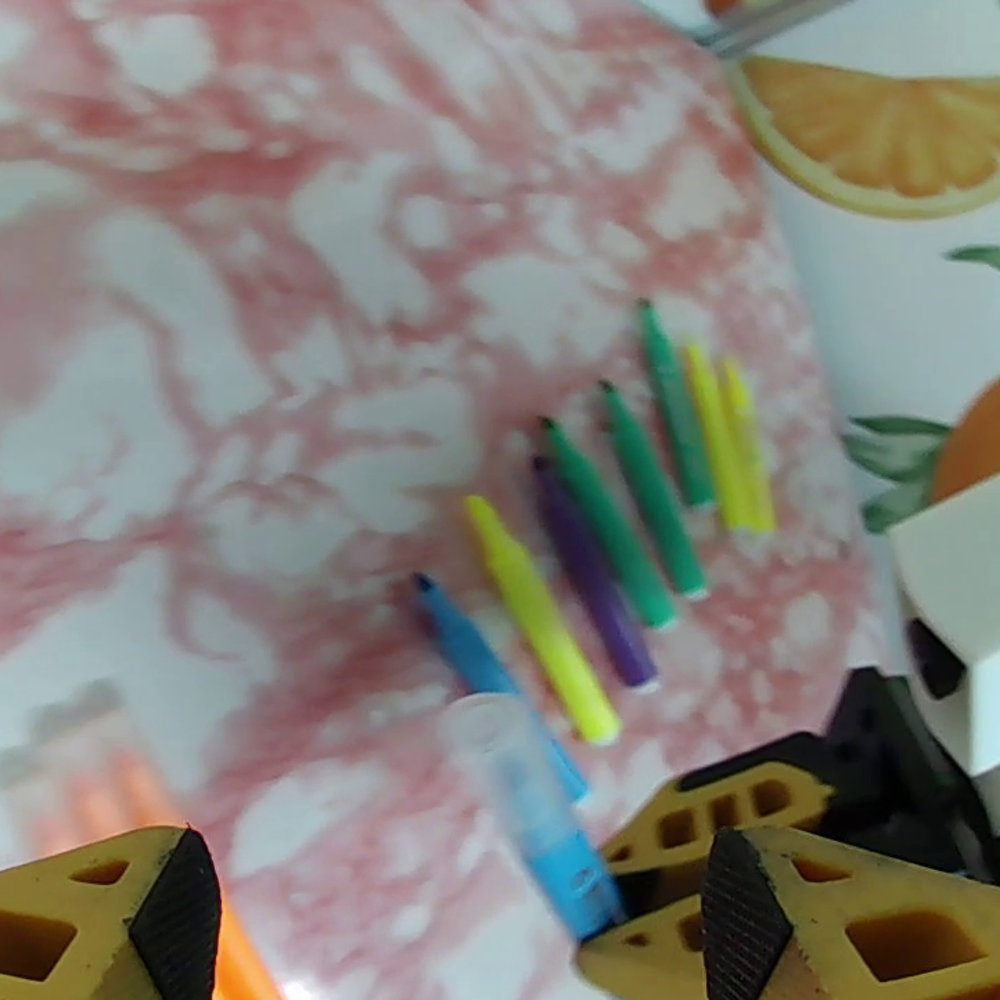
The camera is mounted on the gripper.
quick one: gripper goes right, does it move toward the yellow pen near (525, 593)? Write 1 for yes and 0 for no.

1

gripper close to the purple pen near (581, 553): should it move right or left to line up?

right

